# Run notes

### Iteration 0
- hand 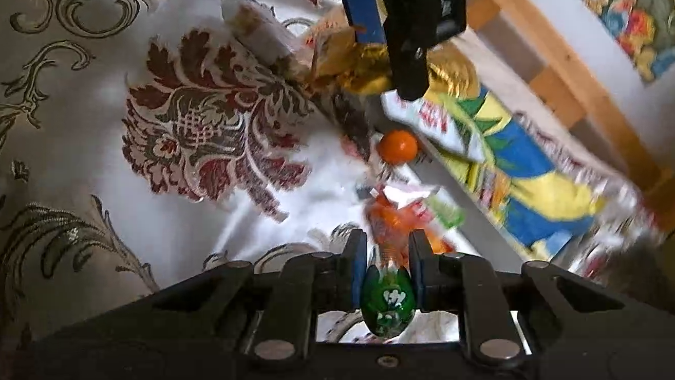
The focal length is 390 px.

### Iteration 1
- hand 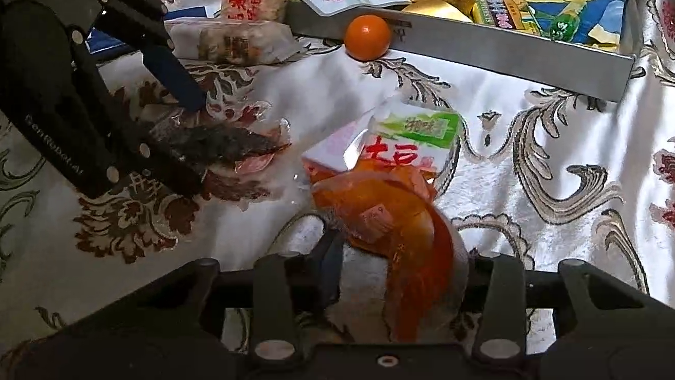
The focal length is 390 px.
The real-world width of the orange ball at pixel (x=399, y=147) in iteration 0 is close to 3 cm.
